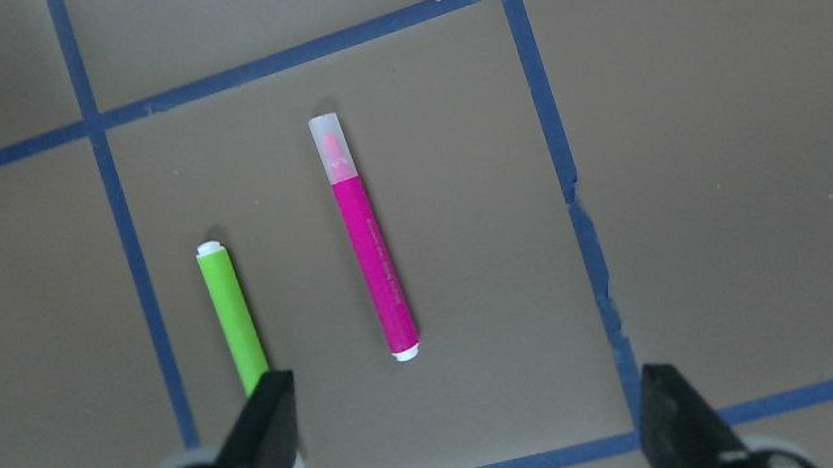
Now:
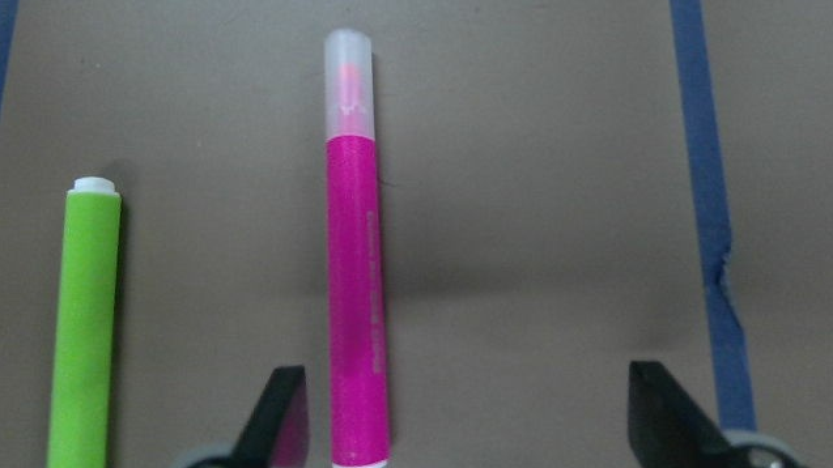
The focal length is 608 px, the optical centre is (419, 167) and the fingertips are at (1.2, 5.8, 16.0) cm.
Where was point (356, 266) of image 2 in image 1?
[371, 252]
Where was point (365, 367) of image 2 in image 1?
[392, 302]
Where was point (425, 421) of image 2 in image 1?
[433, 317]
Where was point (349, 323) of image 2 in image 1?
[377, 282]
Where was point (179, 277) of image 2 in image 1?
[276, 283]
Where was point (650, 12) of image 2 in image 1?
[500, 41]
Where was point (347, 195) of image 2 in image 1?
[354, 215]
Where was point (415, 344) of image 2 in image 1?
[417, 282]
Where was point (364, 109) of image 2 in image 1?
[345, 160]
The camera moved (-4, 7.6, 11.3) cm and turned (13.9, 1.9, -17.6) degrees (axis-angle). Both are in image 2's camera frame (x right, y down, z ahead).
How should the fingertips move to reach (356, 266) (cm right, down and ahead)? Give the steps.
In image 1: (371, 252)
Lens distortion: small
Corrected for the turn = (371, 252) rotated by (-13.9, -1.9, 17.6) degrees = (299, 385)
Disparity in y = 385 - 266 = 119 px
Pixels from centre = 385 - 167 = 218 px
Depth = (focal length * move down - pixels from centre * move ahead) / disparity = (608 * 7.6 - 218 * 11.3) / 119 = (4620.8 - 2463.4) / 119 = 2157.4 / 119 = 18.1 cm
Right of the camera = (x - centre x) * depth / focal length = (356 - 419) * 18.1 / 608 = -1.9 cm
Down from the camera = (y - centre y) * depth / focal length = (266 - 167) * 18.1 / 608 = 2.9 cm
Offset = (right, down, depth) - fingertips = (-1.9, 2.9, 18.1) - (1.2, 5.8, 16.0) = (-3.1, -2.9, 2.1) cm
Between the fingers? no
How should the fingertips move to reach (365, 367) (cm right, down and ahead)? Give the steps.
In image 1: (392, 302)
Lens distortion: small
Corrected for the turn = (392, 302) rotated by (-13.9, -1.9, 17.6) degrees = (302, 448)
Disparity in y = 448 - 367 = 81 px
Pixels from centre = 448 - 167 = 281 px
Depth = (focal length * move down - pixels from centre * move ahead) / disparity = (608 * 7.6 - 281 * 11.3) / 81 = (4620.8 - 3175.3) / 81 = 1445.5 / 81 = 17.8 cm
Right of the camera = (x - centre x) * depth / focal length = (365 - 419) * 17.8 / 608 = -1.6 cm
Down from the camera = (y - centre y) * depth / focal length = (367 - 167) * 17.8 / 608 = 5.9 cm
Offset = (right, down, depth) - fingertips = (-1.6, 5.9, 17.8) - (1.2, 5.8, 16.0) = (-2.8, 0.1, 1.8) cm
Between the fingers? no
